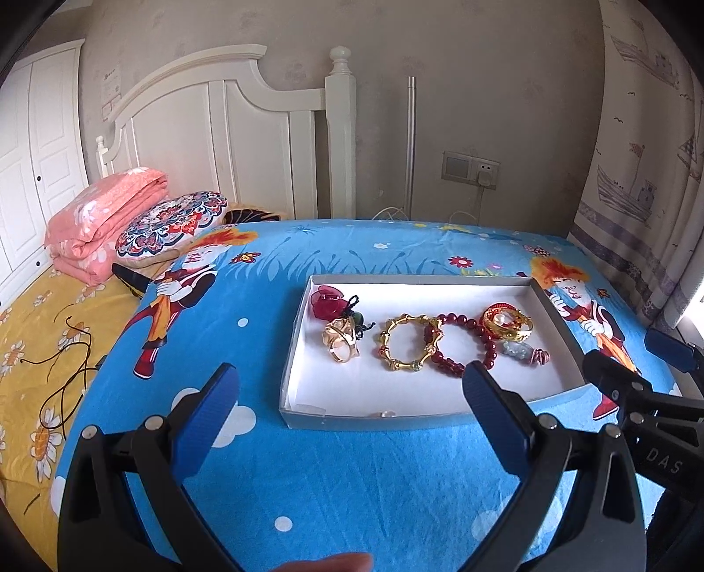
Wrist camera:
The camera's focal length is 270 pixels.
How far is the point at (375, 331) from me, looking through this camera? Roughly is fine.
275 millimeters
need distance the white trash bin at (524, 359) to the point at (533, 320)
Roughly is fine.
This photo doesn't show any white trash bin.
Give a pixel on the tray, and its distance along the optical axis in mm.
(370, 420), 175 millimeters
